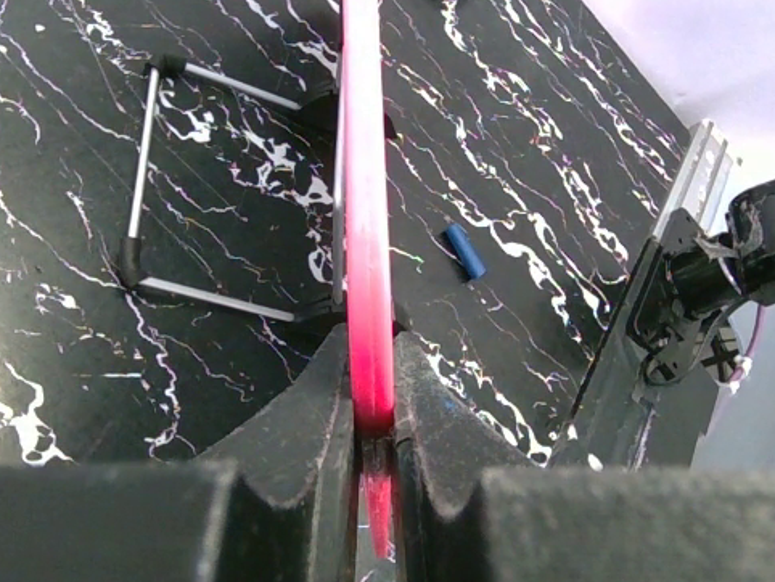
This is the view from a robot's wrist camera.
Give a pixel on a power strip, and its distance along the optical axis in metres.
Not in the image.
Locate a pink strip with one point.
(x=362, y=184)
